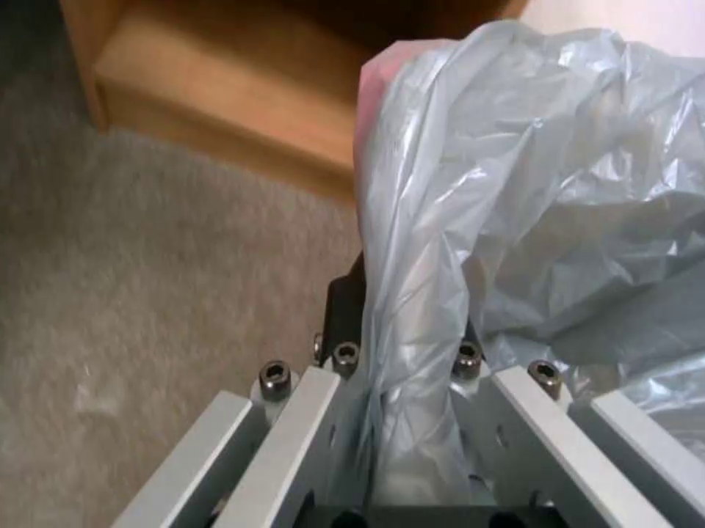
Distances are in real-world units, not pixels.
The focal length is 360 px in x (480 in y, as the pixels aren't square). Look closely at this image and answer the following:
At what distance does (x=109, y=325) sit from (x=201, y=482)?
0.33 metres

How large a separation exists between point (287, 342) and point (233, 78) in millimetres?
236

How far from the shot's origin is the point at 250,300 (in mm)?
386

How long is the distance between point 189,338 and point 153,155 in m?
0.17

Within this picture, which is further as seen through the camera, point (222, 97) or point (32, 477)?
point (222, 97)

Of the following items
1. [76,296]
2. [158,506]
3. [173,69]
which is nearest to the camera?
[158,506]

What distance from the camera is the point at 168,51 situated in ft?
1.30

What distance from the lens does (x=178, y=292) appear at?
0.36 m

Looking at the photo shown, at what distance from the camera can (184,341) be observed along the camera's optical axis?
1.143 ft

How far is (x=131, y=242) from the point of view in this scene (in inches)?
14.48

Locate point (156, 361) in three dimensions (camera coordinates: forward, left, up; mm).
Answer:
(333, 183, -67)

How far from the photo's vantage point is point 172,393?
328mm

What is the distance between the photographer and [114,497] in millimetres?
288

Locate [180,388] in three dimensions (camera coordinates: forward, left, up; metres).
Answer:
(0.331, 0.160, -0.085)

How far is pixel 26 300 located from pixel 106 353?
0.08m

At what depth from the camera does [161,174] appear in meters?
0.41

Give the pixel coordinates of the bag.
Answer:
(529, 191)

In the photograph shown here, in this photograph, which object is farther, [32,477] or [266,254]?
[266,254]
